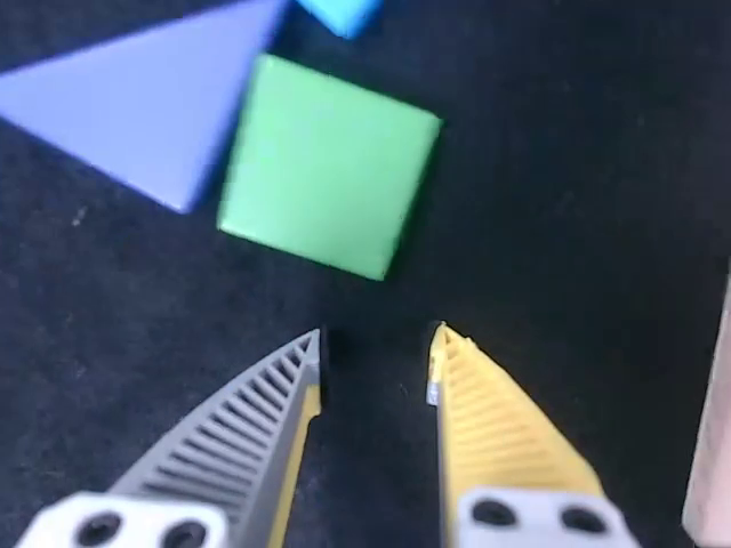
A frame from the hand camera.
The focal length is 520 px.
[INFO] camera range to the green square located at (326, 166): 101 mm
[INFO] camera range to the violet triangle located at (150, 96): 99 mm
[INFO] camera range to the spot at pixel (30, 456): 130 mm
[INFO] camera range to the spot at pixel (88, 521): 69 mm
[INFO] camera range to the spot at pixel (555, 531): 69 mm
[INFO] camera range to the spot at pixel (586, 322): 119 mm
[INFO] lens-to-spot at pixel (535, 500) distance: 74 mm
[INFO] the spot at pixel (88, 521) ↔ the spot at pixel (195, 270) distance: 58 mm
